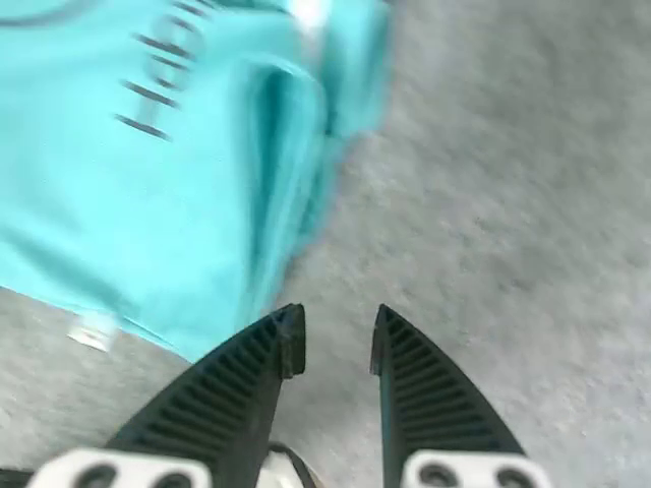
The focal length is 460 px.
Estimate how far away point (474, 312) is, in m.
0.233
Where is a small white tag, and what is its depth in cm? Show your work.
Pixel: (94, 330)
Edges: (76, 321), (114, 337)
Apparent span = sqrt((114 - 76)^2 + (337 - 321)^2) = 41 px
True span ≈ 2.0 cm
Depth = focal length * true span / apparent span = 460 * 2.0 / 41 = 22.4 cm
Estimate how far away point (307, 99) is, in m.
0.189
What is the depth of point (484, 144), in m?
0.203
